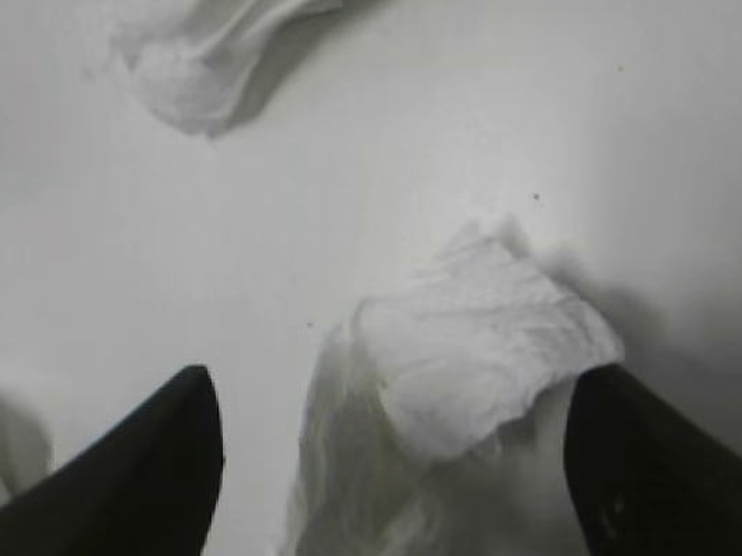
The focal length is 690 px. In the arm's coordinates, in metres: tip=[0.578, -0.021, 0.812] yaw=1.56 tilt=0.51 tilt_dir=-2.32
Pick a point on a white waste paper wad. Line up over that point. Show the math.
White waste paper wad: at (435, 363)
Spot straight below the gripper: (446, 380)
Offset right in the image ≈ -0.002 m
Offset up in the image ≈ 0.003 m
Image right, in the arm's axes = (cos(yaw), sin(yaw)) = (cos(1.56), sin(1.56)) = (0.011, 1.000)
Image up, in the arm's axes = (-sin(yaw), cos(yaw)) = (-1.000, 0.011)
Move = offset right × image right + offset up × image up = -0.002 × (0.011, 1.000) + 0.003 × (-1.000, 0.011) = (-0.003, -0.002) m
New position = tip + move = (0.578, -0.021) + (-0.003, -0.002) = (0.575, -0.023) m
Length of the move = √((-0.003)² + (-0.002)²) = 0.004 m
Lined up to begin with (within 0.02 m)? 0.004 < 0.02, so yes
